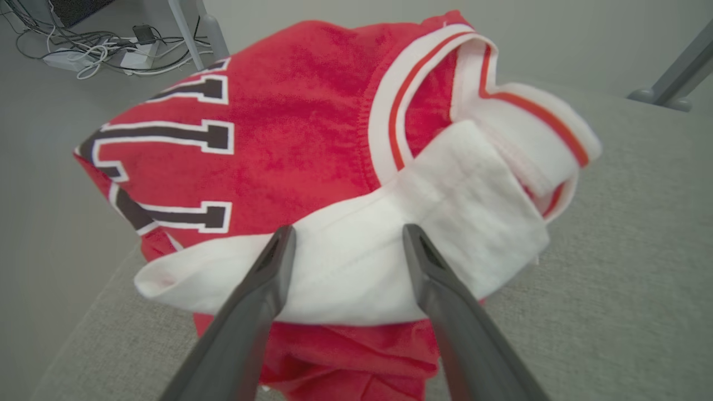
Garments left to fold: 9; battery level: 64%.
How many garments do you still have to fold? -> I still have 9 garments to fold.
Checking: how far is pixel <553, 49> from my camera right now (cm)? A rough figure will do. -> The depth is 49 cm.
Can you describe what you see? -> A crumpled red garment with black and white lettering and a white cloth lie on a grey surface between two dark gripper fingers, with tangled cables in the background.
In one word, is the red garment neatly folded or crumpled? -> Crumpled
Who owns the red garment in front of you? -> Can't tell from the photo.
